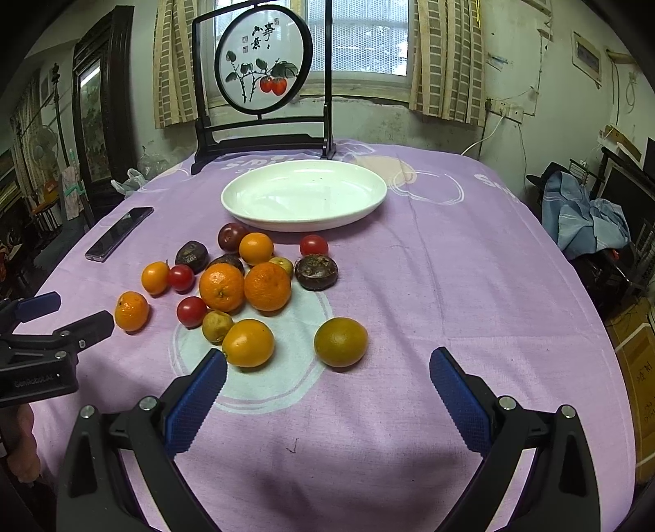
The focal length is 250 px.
**Is the black phone closer to the image's left edge than to its right edge?**
Yes

**Which way does the black phone travel if it's shoved inward, toward the photo's middle, left or right?**
Right

**A time-of-flight sensor at the camera times light round trips. Which gives the shorter round trip: the greenish citrus or the black phone?**
The greenish citrus

